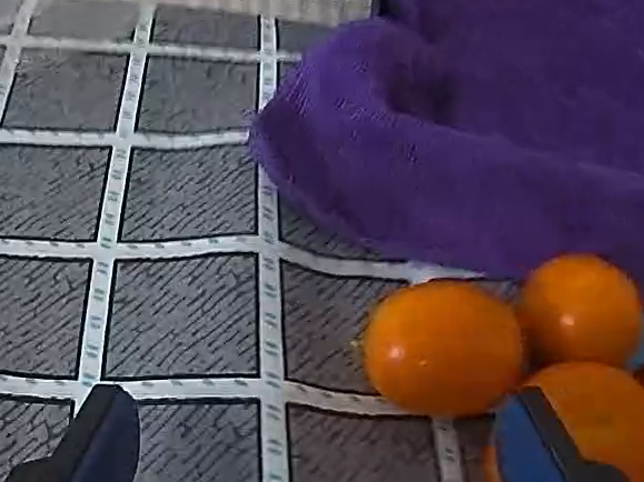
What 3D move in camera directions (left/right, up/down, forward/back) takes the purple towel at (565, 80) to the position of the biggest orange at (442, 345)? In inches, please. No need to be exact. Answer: Left 3 inches, down 3 inches, back 4 inches.
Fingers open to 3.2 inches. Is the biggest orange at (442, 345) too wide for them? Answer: No.
